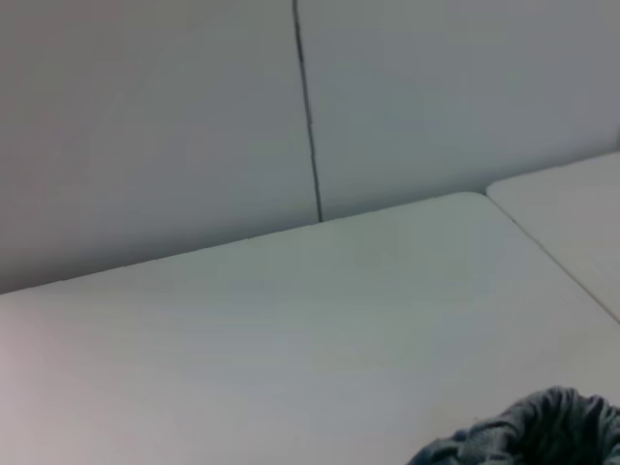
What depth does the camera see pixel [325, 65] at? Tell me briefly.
Approximately 0.587 metres.
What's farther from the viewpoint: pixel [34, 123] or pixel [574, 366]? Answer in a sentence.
Pixel [34, 123] sits farther back.
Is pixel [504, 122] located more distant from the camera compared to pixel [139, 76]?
Yes.
